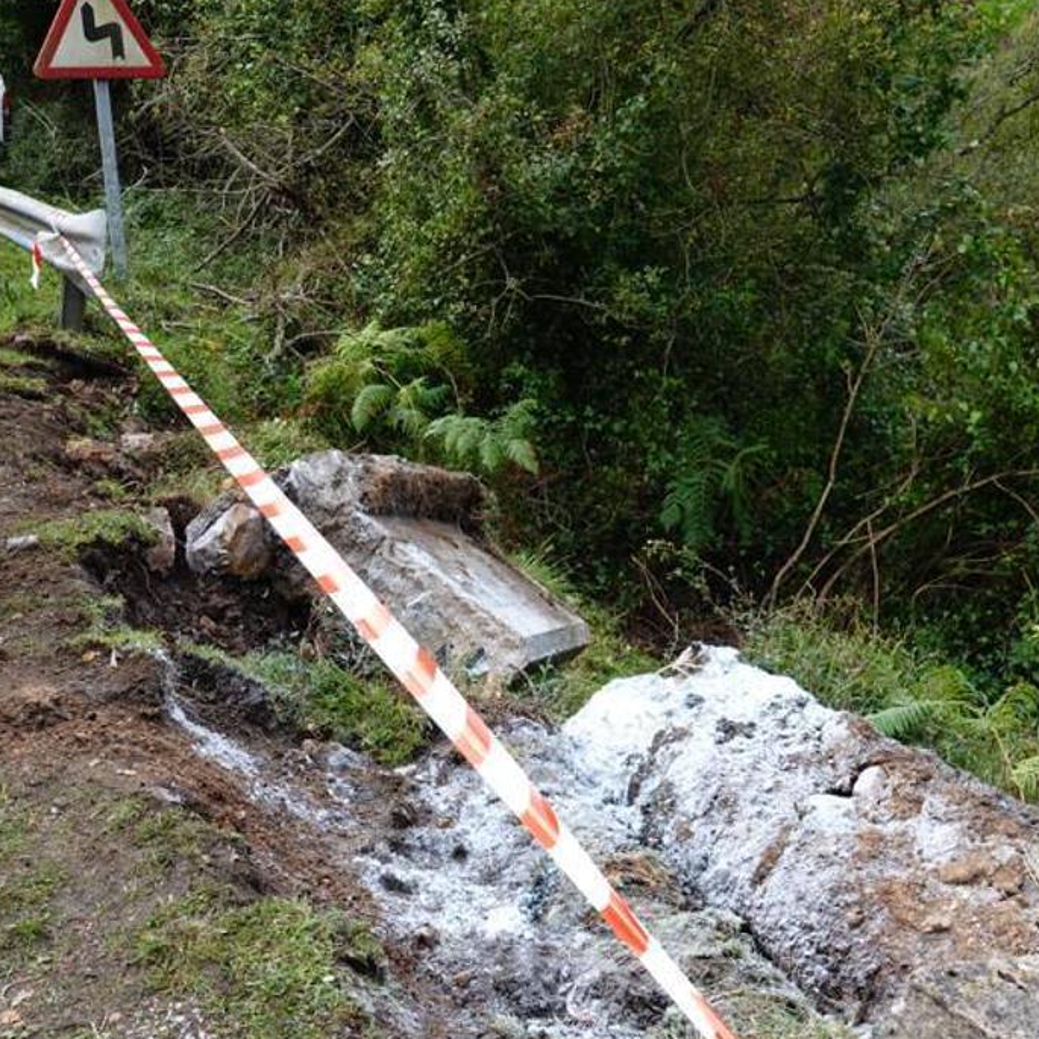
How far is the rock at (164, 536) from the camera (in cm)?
577.7
